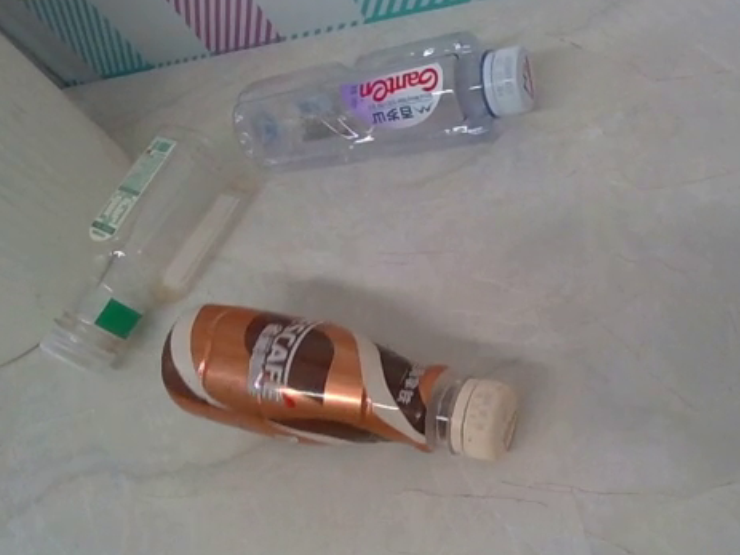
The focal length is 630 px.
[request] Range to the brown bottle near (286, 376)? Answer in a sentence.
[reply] Relative to the camera, the brown bottle near (286, 376) sits at a depth of 25.9 centimetres.
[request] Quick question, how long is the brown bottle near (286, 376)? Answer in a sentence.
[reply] Measured along its longest side, the brown bottle near (286, 376) is about 16.2 centimetres.
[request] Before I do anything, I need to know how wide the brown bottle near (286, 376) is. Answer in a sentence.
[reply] To grasp the brown bottle near (286, 376), the gripper must open about 4.7 centimetres.
